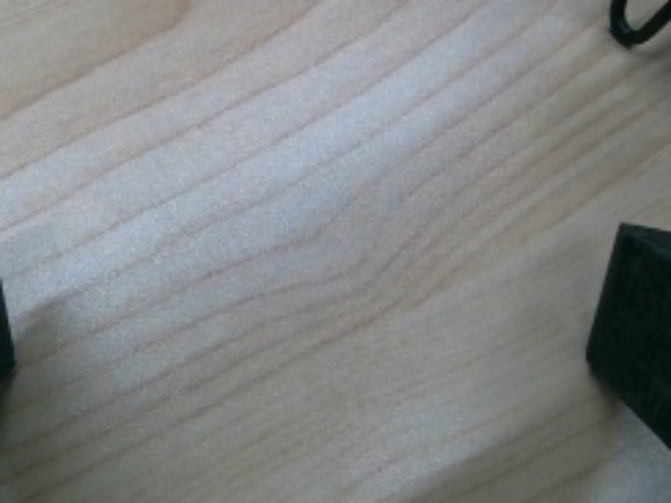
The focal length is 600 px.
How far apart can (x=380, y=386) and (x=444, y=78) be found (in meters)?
0.064

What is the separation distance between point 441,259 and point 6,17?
0.098 metres

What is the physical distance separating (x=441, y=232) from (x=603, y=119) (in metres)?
0.044

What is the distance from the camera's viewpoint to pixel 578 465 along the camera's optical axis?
99 millimetres

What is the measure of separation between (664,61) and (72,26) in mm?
122

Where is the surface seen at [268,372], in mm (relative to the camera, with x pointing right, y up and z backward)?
(-11, -20, -96)

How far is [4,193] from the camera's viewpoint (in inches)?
3.88

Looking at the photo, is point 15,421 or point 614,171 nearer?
point 15,421

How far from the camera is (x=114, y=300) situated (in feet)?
0.314

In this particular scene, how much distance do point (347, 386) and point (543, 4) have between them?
3.70 inches

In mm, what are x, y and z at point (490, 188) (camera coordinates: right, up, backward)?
(29, 12, -116)

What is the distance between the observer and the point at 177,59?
0.379 feet

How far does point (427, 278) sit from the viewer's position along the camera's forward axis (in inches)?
4.20

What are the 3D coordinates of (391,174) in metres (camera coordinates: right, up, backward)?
(0.010, 0.014, -0.113)

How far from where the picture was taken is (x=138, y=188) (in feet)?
0.340

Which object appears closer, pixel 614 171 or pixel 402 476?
pixel 402 476

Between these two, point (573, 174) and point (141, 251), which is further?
point (573, 174)

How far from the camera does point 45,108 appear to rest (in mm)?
107

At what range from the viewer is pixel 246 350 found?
0.317 ft

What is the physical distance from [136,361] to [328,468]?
0.035 m

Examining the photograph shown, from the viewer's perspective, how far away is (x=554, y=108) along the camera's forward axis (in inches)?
4.92
